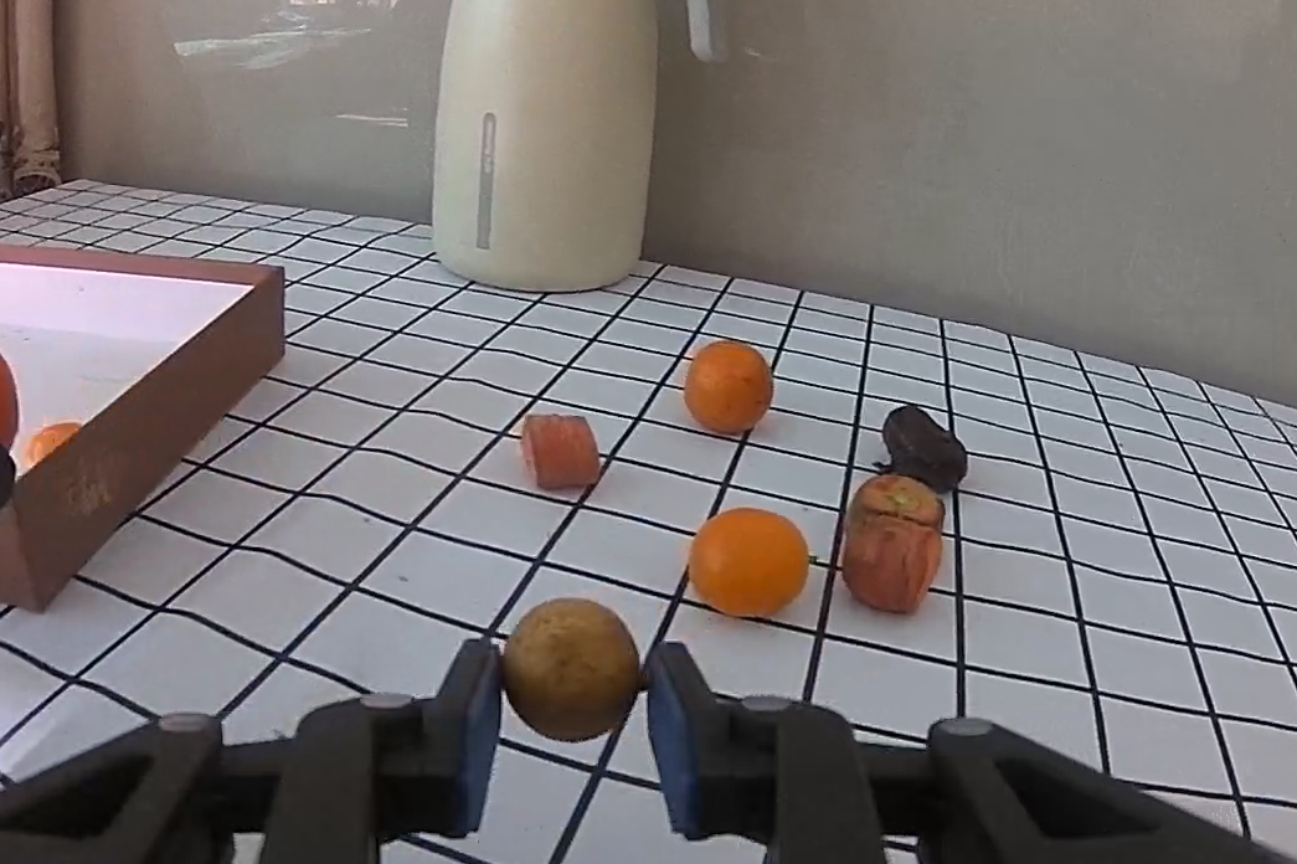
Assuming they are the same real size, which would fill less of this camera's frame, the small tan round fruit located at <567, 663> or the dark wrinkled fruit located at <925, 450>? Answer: the dark wrinkled fruit
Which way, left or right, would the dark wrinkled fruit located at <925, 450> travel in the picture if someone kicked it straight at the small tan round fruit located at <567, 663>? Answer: left
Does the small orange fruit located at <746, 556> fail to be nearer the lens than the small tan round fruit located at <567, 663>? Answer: yes
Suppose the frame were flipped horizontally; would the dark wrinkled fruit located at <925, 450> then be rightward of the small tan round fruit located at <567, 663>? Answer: no
